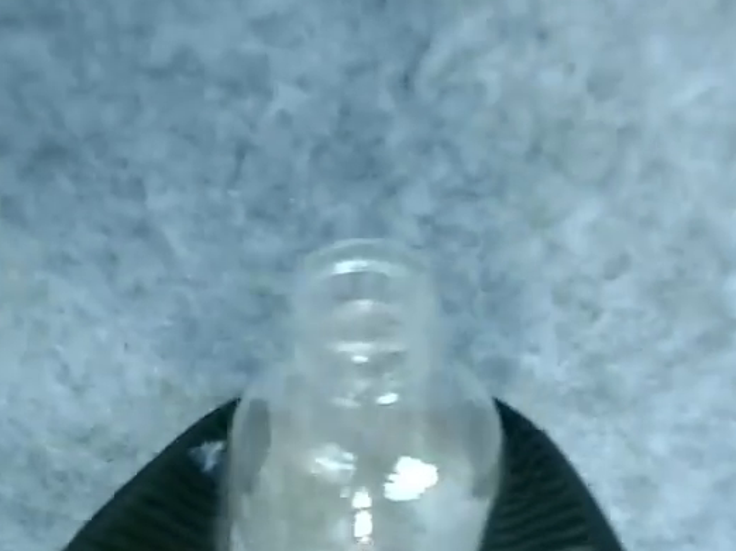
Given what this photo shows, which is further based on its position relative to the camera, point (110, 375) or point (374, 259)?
point (110, 375)

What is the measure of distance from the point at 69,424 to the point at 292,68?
0.089 meters

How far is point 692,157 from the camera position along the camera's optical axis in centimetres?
9.1

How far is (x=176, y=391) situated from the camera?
0.403ft

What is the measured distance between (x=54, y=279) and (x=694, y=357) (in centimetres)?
11.1

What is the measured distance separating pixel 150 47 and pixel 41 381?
7.2 cm

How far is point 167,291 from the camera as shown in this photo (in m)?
0.111

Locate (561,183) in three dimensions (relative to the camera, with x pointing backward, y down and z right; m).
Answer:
(-0.095, -0.013, 0.029)

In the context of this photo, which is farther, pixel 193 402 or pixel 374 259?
pixel 193 402

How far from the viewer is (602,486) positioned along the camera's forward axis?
12.6 centimetres

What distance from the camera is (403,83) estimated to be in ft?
0.293

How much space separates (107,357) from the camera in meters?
0.120

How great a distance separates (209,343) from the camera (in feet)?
0.380

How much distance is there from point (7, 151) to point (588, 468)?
0.117 m

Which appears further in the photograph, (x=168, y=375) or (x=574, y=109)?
(x=168, y=375)

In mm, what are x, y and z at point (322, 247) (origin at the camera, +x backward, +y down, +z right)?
(-103, -5, -7)

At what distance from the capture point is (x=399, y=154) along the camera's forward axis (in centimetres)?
9.4
